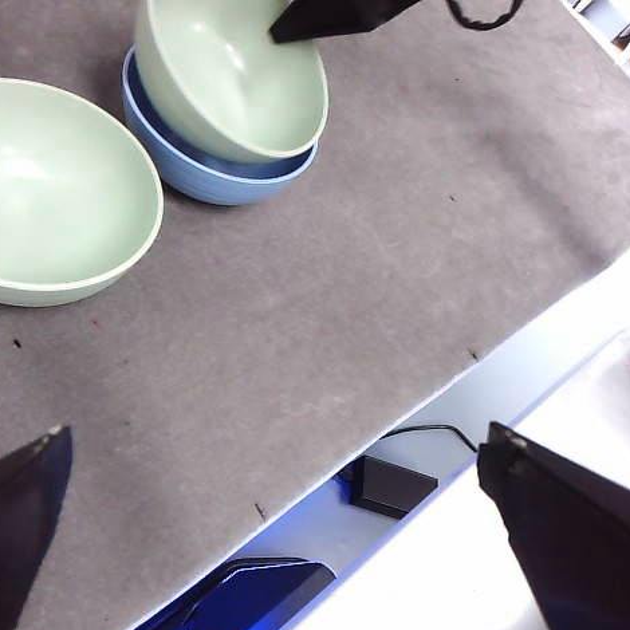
Q: Tell me the sideways distance I'd have to cover to line up with the blue bowl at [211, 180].
A. right: 4.4 cm
B. left: 4.4 cm
A: B
Q: how far is the blue bowl off the gripper line vertically in the hand cam
A. up: 2.1 cm
B. down: 2.1 cm
A: A
Q: please estimate depth for the blue bowl
A. 38.0 cm
B. 26.0 cm
A: A
